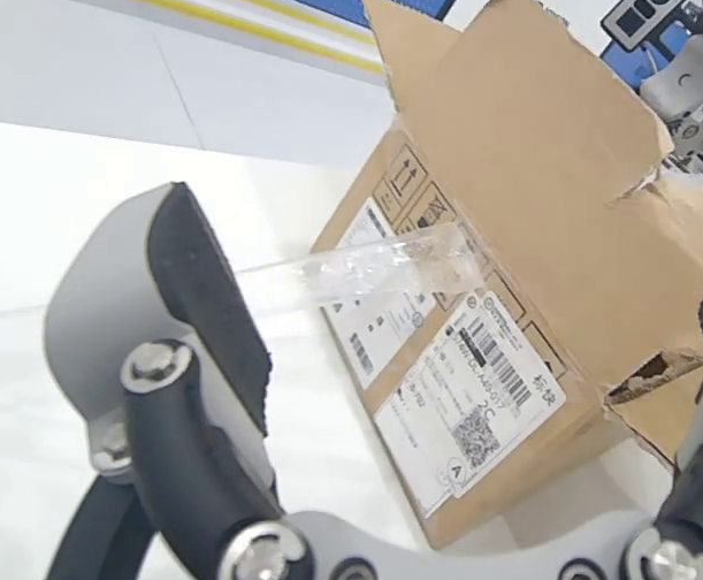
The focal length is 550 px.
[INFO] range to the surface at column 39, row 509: 0.3 m
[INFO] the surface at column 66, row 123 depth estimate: 1.3 m
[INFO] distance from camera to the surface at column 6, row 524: 0.3 m
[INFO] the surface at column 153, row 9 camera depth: 1.9 m
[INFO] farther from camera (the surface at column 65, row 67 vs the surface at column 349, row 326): the surface at column 65, row 67
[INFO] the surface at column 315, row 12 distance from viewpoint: 2.4 m
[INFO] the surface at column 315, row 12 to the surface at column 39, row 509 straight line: 2.5 m
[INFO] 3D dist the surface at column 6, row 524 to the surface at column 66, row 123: 1.3 m
